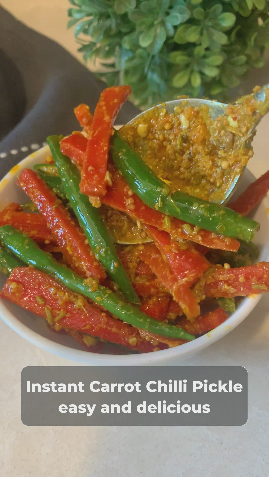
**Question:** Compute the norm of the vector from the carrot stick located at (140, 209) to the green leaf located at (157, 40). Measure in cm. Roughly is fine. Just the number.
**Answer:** 10

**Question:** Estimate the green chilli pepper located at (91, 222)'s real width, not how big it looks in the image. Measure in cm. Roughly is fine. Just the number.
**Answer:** 1

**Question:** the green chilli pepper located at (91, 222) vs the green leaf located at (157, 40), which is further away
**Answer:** green leaf

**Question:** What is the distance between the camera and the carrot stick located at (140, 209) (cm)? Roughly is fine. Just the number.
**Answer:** 19

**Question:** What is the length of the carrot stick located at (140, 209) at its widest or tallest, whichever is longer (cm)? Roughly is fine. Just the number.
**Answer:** 8

